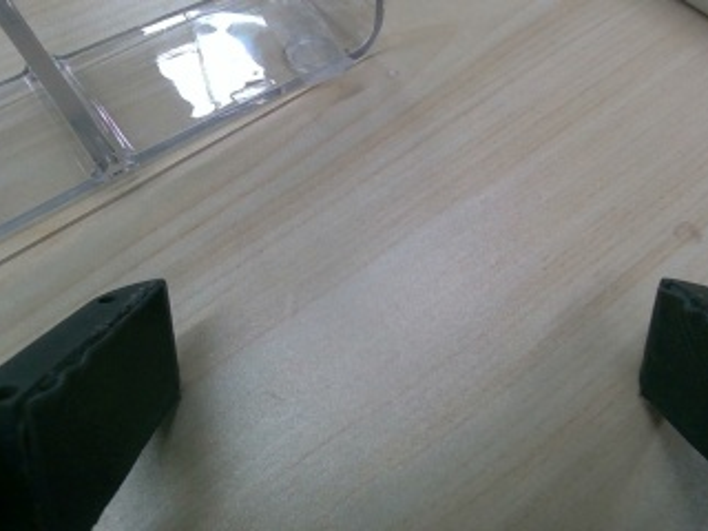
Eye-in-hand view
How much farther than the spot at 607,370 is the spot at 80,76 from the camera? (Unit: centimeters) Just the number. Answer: 3.9
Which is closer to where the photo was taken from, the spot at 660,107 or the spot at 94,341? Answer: spot at 94,341
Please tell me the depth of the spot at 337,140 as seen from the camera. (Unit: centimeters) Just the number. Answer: 12.5
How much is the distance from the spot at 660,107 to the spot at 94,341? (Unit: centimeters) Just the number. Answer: 14.4
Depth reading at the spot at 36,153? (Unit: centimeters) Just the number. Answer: 12.0
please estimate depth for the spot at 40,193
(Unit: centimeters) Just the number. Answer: 11.5
